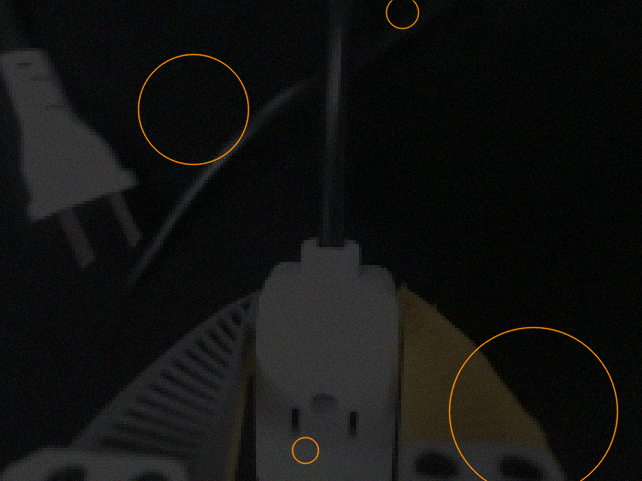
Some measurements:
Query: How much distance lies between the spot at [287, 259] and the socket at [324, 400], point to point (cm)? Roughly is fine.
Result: Around 5 cm
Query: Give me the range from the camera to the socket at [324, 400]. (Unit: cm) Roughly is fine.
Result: Around 11 cm
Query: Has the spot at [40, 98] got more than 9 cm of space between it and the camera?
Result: Yep
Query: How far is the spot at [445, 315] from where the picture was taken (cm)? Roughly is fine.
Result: Around 16 cm
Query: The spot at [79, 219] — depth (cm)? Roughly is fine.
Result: Around 13 cm
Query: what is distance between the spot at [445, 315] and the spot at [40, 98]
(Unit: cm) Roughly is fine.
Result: Around 13 cm
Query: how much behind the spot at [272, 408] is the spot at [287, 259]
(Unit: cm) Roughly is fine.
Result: Around 3 cm
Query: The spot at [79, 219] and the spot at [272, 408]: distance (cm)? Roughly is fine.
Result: Around 7 cm
